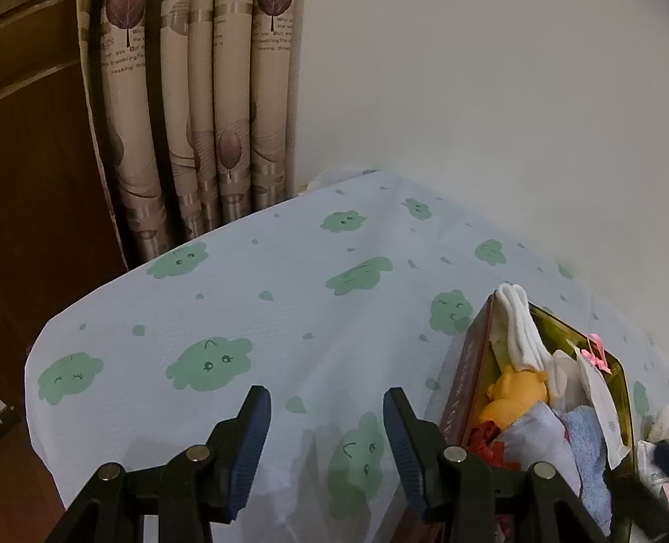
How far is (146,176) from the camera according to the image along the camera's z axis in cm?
44.3

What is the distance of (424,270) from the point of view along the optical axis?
1.004 ft

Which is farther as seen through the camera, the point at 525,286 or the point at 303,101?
the point at 303,101

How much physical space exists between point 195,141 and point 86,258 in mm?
280

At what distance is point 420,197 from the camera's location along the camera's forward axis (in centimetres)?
44.3

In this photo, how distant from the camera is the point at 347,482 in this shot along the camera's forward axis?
140 mm

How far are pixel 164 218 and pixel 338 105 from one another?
1.243 ft

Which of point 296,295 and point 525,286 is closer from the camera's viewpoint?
point 296,295

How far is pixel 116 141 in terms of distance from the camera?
0.38m

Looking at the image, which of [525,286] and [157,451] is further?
[525,286]

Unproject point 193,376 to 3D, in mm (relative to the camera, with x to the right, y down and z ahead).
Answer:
(-89, 65, 175)

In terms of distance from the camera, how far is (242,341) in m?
0.20

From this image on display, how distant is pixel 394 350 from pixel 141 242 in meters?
0.50

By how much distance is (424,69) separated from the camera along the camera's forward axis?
384 millimetres

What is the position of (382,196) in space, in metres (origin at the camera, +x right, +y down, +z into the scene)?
(0.067, -0.105, 0.425)

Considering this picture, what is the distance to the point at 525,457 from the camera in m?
0.11

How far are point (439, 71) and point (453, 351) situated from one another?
1.279 feet

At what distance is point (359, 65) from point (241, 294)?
1.439 ft

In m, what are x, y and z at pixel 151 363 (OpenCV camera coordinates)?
(-0.122, 0.058, 0.176)

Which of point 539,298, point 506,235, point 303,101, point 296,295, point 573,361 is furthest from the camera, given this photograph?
point 303,101

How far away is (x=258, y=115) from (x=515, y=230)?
49.5 cm

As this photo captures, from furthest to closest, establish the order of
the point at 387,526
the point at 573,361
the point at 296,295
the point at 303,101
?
the point at 303,101
the point at 296,295
the point at 573,361
the point at 387,526

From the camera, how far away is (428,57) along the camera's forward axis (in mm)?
369
